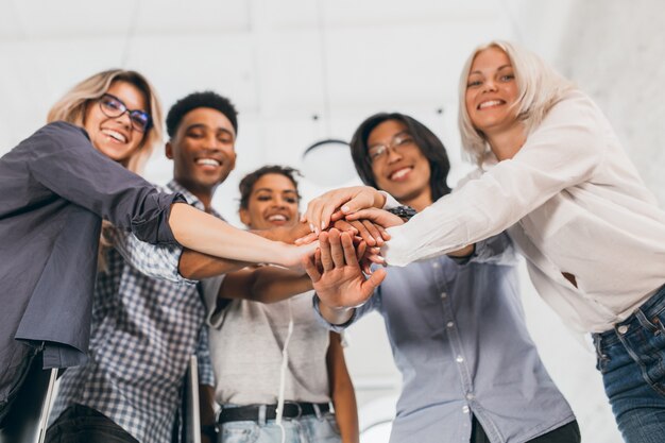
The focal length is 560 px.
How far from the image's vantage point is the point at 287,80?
4.40 m

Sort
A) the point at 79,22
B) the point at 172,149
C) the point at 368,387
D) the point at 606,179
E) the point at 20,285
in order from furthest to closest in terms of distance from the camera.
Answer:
the point at 368,387
the point at 79,22
the point at 172,149
the point at 606,179
the point at 20,285

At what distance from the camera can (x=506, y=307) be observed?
1.64 metres

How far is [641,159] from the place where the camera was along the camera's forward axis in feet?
8.62

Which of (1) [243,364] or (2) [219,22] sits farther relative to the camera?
(2) [219,22]

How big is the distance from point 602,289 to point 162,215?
1.03 m

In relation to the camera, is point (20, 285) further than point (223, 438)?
No

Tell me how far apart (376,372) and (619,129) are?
4.18 meters

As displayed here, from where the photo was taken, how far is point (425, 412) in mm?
1477

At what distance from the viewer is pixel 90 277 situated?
121cm

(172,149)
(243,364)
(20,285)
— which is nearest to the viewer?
(20,285)

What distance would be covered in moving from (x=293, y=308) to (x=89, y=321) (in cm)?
79

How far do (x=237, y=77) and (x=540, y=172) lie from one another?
3348 mm

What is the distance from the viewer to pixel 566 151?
53.4 inches

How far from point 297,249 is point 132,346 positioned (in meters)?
0.53

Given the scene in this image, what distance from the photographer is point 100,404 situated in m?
1.39

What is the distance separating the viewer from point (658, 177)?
2488mm

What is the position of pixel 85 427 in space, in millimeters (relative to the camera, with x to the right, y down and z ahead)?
(-597, 498, 1350)

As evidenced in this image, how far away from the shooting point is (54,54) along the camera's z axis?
4086 millimetres

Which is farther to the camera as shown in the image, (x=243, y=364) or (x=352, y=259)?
(x=243, y=364)

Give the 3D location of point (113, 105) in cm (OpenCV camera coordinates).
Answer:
(-66, -35, 168)

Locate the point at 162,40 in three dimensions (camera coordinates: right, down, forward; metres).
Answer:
(-1.24, -1.31, 4.05)

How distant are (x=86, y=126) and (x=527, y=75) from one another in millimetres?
1300
